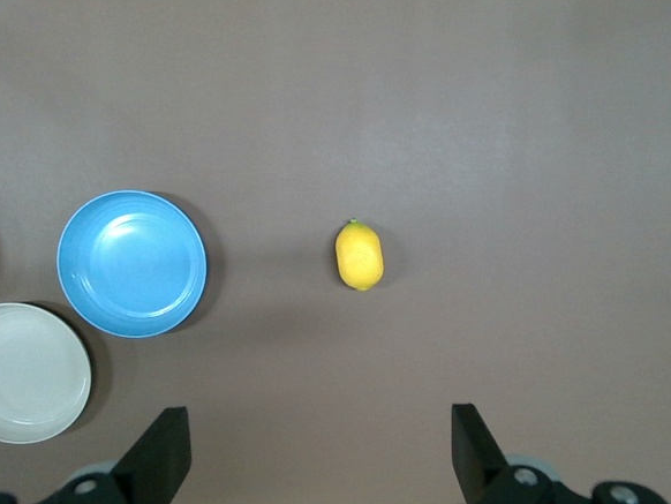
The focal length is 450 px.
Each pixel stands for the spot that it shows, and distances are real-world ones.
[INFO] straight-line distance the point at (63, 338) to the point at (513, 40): 0.728m
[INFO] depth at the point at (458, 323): 0.620m
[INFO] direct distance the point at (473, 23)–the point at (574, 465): 0.640m
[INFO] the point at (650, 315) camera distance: 0.611m
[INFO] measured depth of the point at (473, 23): 0.574m
